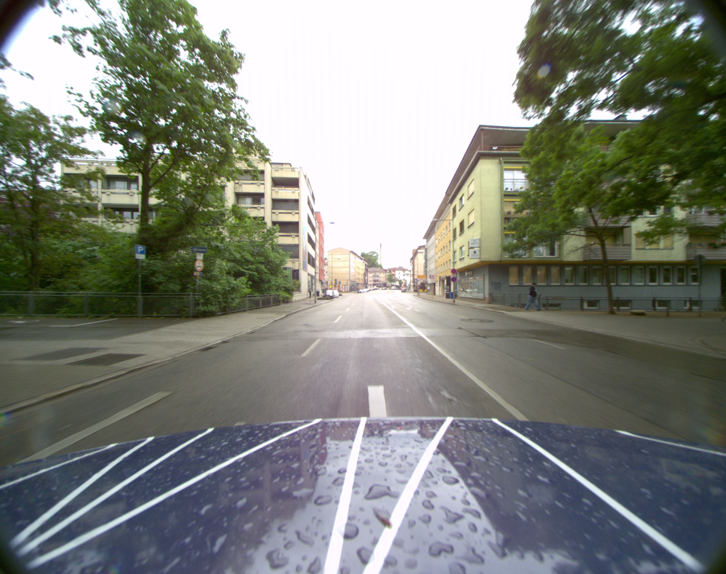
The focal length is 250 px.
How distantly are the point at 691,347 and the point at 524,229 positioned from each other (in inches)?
391

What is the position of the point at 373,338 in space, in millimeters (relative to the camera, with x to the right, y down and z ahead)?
(300, 1607, 8337)

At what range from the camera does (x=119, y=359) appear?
622cm

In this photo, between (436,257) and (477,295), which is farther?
(436,257)

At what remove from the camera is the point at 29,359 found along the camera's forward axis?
6.16 meters

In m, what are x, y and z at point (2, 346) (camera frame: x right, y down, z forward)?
(-10.55, 1.66, 7.42)

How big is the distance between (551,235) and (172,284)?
21.8 meters

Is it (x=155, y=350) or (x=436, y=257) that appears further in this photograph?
(x=436, y=257)

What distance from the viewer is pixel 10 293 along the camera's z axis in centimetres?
1422

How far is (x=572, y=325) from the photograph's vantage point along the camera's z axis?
1138 cm

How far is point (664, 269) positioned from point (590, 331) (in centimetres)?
3002

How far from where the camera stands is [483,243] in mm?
22041

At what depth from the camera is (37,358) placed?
624 centimetres

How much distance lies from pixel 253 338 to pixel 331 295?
31.5 m

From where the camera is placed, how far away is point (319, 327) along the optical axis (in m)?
11.4

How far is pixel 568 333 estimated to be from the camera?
9456 millimetres

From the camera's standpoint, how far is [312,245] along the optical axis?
45.6 meters

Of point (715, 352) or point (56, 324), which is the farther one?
point (56, 324)

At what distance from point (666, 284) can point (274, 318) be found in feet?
113

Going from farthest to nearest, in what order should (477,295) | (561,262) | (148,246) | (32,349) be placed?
(477,295) → (561,262) → (148,246) → (32,349)

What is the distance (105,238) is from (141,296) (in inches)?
352

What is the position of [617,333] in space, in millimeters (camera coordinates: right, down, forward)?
(9249, 1593, 9319)

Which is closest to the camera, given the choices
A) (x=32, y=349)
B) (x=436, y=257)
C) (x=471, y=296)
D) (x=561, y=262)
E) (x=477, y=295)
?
(x=32, y=349)
